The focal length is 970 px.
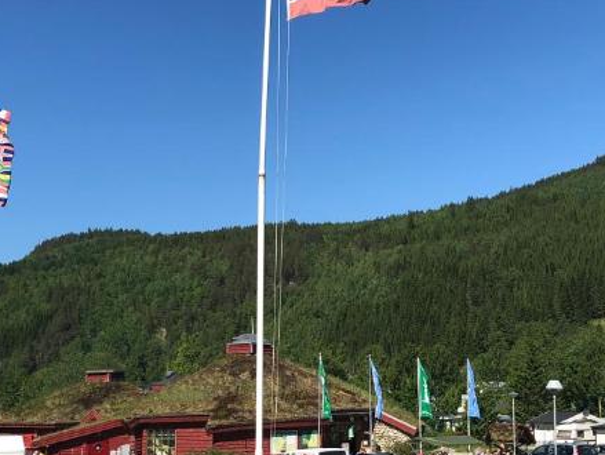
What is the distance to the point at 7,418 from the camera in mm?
56876

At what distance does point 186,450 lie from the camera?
5037 cm

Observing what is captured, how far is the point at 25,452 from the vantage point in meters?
50.0

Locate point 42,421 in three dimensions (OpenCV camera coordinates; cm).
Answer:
(-1454, 1090, 5437)

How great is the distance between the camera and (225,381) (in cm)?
5574

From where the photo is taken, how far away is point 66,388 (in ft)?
204

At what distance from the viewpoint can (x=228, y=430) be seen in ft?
167

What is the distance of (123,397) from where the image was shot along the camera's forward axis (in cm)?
5584

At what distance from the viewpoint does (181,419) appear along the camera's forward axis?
1986 inches

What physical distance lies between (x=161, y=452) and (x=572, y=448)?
23.8m

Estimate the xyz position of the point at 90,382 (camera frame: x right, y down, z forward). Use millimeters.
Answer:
(-13842, 10218, 63561)

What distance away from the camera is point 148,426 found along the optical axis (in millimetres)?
50784

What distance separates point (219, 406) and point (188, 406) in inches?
67.5

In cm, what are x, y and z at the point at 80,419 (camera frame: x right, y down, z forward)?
(-1213, 1060, 5315)
